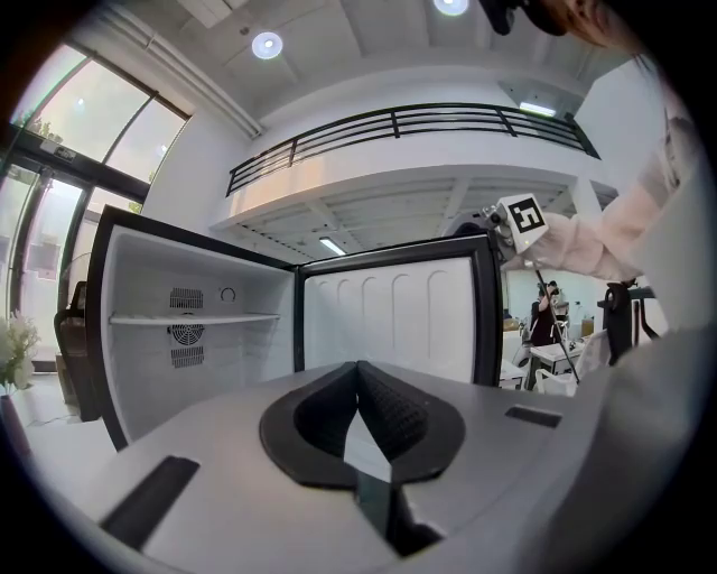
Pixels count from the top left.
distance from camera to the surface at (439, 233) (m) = 3.26
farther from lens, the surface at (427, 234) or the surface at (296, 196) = surface at (427, 234)
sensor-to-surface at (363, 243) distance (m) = 4.23
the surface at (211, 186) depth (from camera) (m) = 2.26
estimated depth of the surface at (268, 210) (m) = 2.09
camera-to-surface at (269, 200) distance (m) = 1.91
